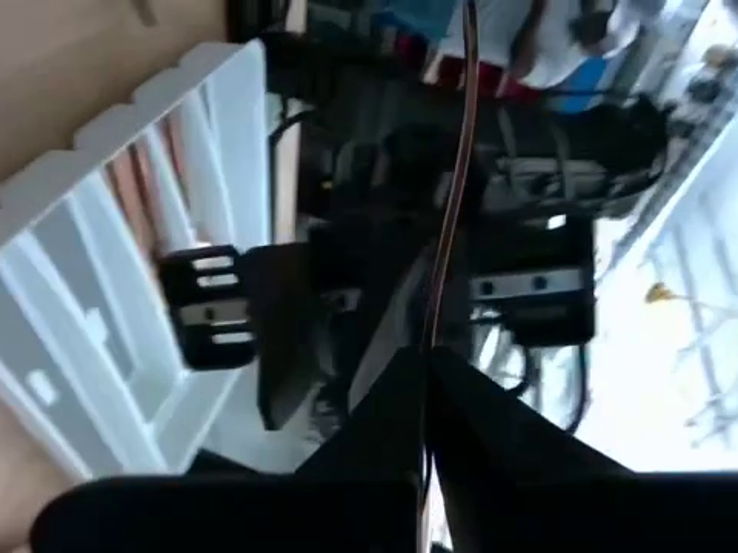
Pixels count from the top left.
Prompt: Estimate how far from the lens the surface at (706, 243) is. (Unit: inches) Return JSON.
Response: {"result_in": 134.0}

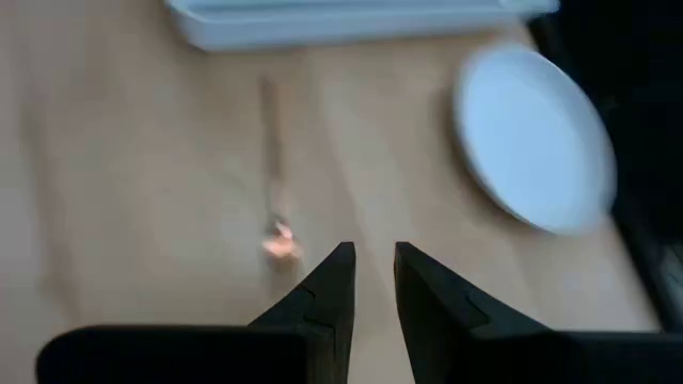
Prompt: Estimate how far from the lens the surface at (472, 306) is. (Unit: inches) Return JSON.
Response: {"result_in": 2.6}

